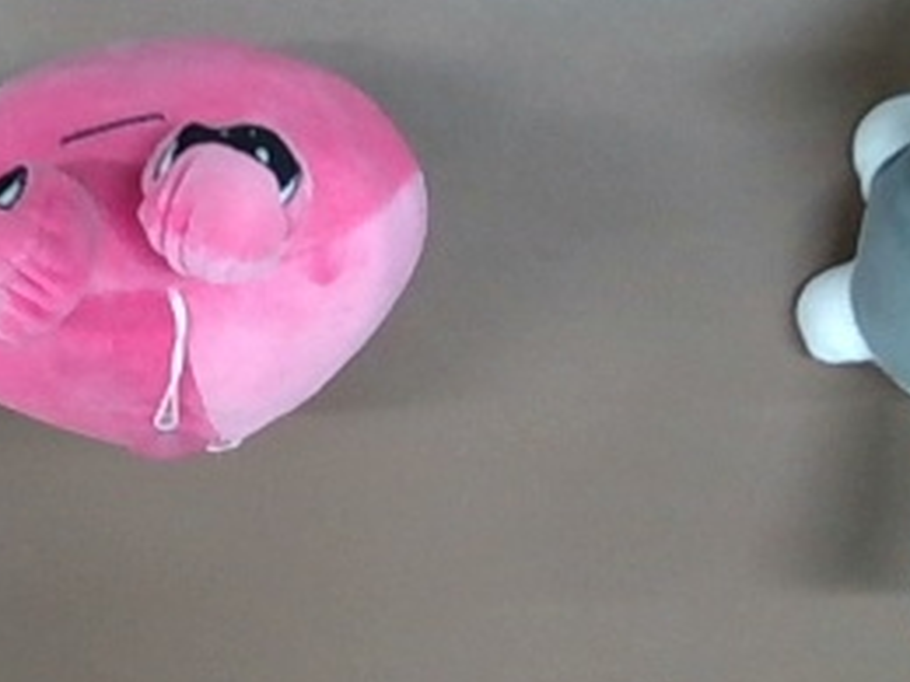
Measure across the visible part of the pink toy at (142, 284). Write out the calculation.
Actual size ≈ 14.4 cm
Opposite edges: (93, 434), (224, 42)
Size in the image = √((224 − 93)² + (434 − 42)²) = 413 px
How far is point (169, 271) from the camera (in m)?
0.413
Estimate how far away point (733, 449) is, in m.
0.578
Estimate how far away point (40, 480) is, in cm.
59.2
